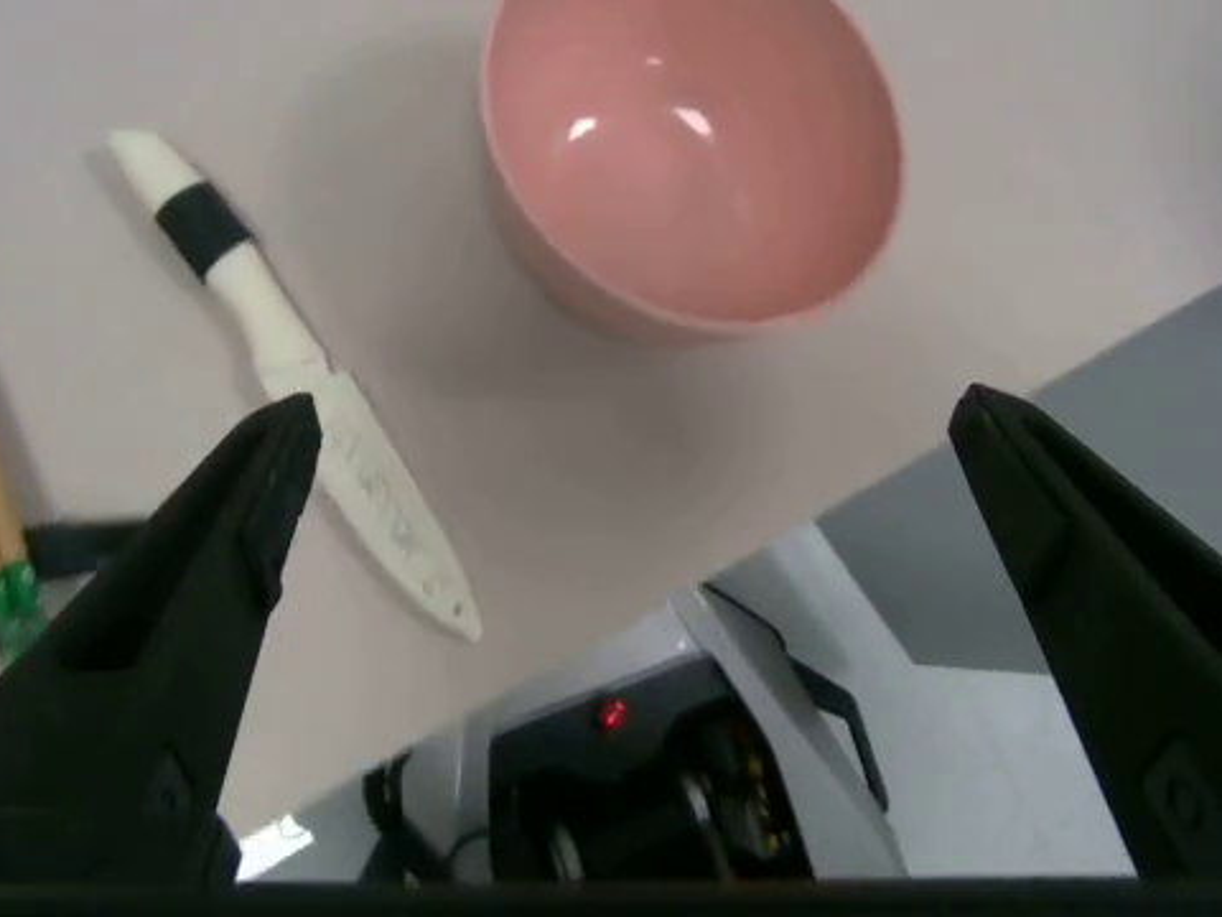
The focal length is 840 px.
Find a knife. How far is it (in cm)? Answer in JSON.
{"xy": [367, 482], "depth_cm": 28.8}
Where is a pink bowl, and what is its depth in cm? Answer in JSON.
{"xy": [696, 143], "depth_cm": 34.5}
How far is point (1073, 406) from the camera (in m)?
0.69
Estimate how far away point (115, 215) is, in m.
0.29
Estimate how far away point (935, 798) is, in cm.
117.5
